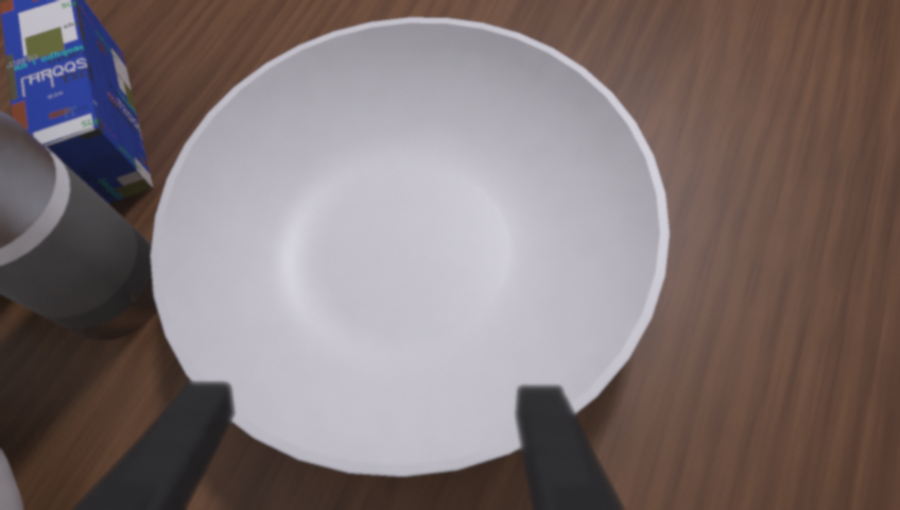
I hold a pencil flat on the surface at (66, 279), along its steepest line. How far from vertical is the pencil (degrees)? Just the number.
0

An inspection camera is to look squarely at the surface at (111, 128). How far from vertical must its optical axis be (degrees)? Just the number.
90

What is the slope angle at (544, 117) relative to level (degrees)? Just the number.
42

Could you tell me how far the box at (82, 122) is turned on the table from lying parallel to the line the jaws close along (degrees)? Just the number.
67

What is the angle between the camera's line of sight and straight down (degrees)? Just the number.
26

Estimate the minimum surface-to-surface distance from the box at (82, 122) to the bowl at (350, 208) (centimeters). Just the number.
3

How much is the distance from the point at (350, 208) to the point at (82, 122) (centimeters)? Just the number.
10

